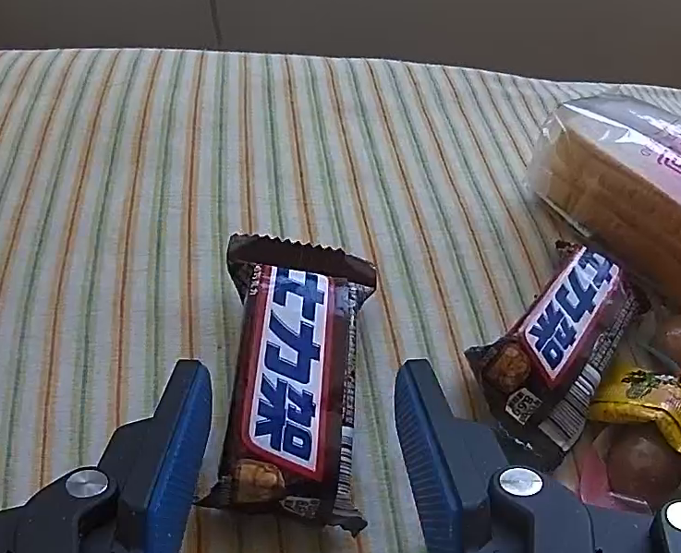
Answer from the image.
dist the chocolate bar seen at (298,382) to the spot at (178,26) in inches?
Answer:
21.0 in
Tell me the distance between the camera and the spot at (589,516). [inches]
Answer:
2.9 in
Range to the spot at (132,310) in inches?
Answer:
5.9 in
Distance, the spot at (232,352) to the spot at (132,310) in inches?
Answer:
1.2 in
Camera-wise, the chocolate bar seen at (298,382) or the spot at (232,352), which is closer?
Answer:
the chocolate bar seen at (298,382)
